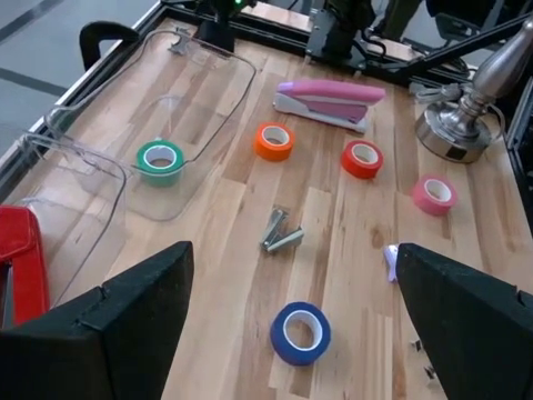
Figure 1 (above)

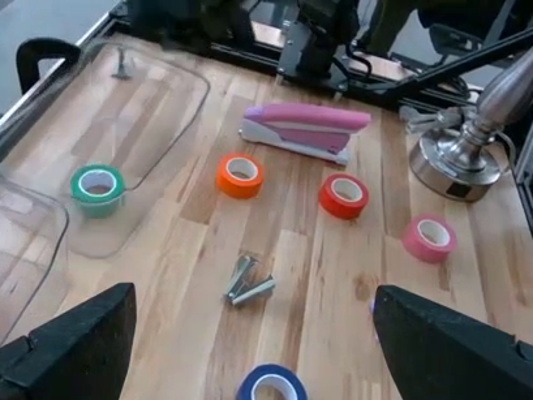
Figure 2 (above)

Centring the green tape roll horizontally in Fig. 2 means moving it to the right.
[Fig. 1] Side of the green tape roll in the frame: left.
